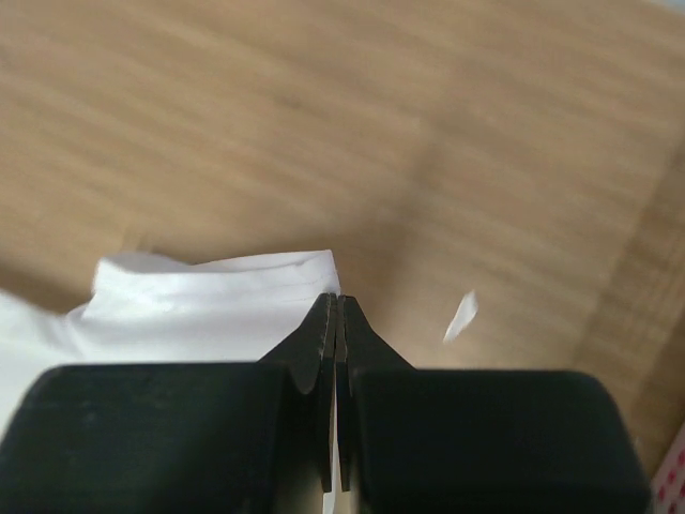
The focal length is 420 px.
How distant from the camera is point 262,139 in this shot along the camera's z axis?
0.766ft

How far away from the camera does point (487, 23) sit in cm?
21.9

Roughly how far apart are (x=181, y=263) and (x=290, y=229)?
2.64 inches

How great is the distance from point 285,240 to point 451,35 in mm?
141

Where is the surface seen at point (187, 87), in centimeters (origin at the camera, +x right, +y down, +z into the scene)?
(-8.8, -9.6, 23.5)

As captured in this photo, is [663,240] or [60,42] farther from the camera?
[60,42]

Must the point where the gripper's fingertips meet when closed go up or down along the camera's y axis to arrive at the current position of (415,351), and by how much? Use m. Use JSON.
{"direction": "down", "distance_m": 0.035}

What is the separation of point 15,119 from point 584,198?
327mm

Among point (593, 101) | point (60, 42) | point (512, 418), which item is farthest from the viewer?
point (60, 42)

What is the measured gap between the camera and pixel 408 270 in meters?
0.23

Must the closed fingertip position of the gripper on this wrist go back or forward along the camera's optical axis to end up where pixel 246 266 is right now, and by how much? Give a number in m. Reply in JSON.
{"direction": "forward", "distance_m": 0.086}

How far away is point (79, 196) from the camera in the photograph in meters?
0.24

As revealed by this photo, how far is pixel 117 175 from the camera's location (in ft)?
0.80

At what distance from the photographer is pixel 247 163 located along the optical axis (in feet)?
0.77

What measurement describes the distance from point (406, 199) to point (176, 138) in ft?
0.44

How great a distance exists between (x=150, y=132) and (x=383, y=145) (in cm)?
13.4

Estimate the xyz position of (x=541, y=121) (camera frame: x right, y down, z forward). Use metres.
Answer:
(0.104, -0.071, 0.219)

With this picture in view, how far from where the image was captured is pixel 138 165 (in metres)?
0.24

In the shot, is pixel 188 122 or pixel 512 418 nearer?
pixel 512 418

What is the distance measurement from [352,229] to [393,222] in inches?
0.89

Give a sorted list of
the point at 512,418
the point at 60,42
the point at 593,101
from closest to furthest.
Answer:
the point at 512,418 < the point at 593,101 < the point at 60,42

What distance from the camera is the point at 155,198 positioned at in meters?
0.24

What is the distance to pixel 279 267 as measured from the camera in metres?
0.23

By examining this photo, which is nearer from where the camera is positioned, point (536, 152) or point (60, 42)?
point (536, 152)

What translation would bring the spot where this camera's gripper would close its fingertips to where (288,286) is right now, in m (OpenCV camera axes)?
(-0.028, -0.002, 0.081)

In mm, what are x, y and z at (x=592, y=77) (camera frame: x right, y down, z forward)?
(129, -93, 216)

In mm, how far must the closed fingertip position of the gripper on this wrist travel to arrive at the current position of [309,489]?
83
